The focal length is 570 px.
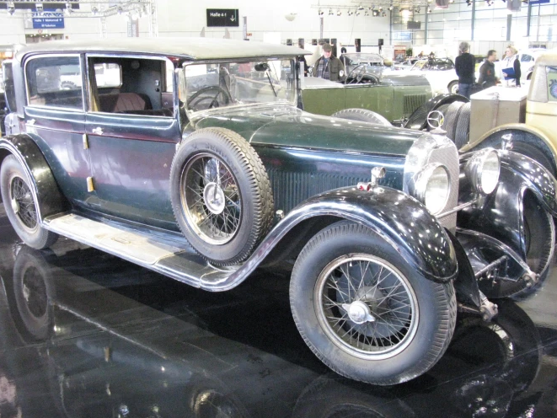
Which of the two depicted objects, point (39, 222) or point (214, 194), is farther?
point (39, 222)

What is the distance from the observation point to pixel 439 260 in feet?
8.61

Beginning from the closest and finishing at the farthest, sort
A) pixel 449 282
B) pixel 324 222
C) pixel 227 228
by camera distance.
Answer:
pixel 449 282 < pixel 324 222 < pixel 227 228

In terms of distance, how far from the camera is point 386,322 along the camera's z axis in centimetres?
298

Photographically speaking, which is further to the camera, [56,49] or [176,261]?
[56,49]

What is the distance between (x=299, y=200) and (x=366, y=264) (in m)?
0.70

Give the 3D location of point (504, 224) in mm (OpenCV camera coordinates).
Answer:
(1497, 103, 3773)

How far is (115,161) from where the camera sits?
14.0 feet

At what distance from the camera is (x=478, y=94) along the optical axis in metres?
6.81

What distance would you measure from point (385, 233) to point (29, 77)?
3687mm

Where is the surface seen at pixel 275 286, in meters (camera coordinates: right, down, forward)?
(-0.02, 0.59, 4.35)

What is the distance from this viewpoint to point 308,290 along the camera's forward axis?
9.96 feet

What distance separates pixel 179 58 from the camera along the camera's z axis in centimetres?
373

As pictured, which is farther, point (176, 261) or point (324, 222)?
point (176, 261)

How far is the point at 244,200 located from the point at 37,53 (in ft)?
8.63

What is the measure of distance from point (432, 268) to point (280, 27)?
105ft

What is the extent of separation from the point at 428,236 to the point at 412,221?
10 centimetres

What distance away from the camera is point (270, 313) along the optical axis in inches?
153

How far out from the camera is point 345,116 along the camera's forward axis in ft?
15.1

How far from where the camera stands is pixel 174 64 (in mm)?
3746

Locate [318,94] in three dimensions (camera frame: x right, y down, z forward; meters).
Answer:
(0.68, -1.91, 9.49)

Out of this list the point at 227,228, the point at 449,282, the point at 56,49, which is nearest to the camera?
the point at 449,282

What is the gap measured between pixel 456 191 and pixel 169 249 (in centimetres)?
198
